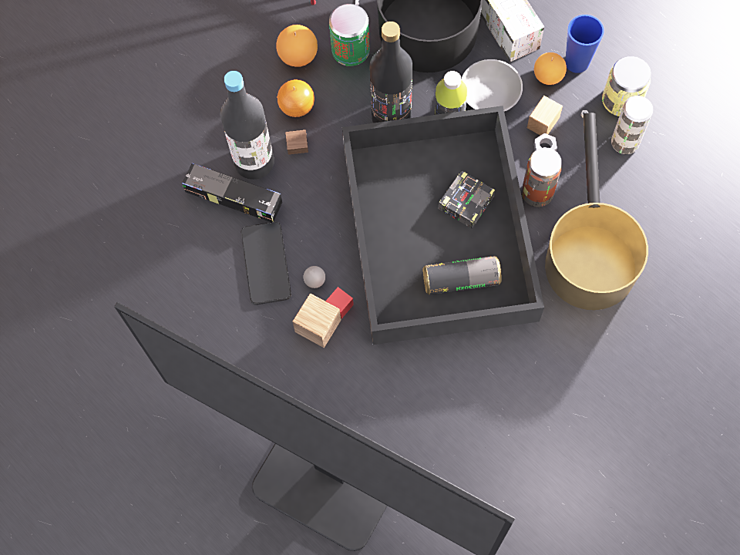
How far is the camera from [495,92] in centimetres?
224.9

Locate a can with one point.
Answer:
(349, 35)

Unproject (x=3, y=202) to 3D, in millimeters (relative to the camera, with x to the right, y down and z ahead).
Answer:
(-688, -141, 2192)

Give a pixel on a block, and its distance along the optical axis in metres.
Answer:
[341, 301], 2.069 metres

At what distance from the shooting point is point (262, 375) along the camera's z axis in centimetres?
205.8

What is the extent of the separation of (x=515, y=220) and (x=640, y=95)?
330mm

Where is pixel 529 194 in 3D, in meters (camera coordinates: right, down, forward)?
(0.291, -0.151, 2.124)

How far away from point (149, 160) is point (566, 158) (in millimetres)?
787

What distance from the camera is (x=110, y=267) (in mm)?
2139

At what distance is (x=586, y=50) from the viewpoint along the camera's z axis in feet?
7.134

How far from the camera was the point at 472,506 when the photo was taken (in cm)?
151.6

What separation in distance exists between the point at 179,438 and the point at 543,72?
95.8 cm

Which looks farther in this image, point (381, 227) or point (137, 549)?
point (381, 227)

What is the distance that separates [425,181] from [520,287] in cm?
27.1

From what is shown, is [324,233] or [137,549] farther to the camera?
[324,233]

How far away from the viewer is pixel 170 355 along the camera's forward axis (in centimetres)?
170.0

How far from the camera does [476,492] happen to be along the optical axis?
1.976 meters

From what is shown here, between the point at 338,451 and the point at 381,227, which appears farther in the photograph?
the point at 381,227

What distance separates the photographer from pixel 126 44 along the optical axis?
2311 millimetres
